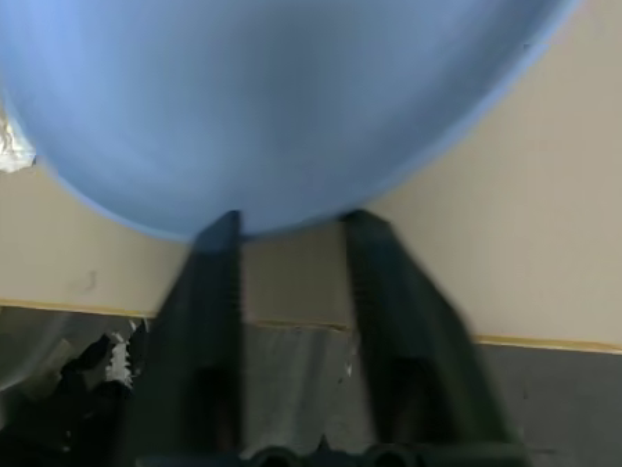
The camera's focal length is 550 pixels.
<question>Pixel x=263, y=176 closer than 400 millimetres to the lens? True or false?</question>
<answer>true</answer>
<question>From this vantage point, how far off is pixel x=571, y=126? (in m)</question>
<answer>0.145</answer>
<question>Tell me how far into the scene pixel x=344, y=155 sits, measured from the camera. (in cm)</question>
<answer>14.3</answer>
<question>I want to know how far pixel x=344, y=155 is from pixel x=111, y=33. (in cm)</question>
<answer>9.1</answer>
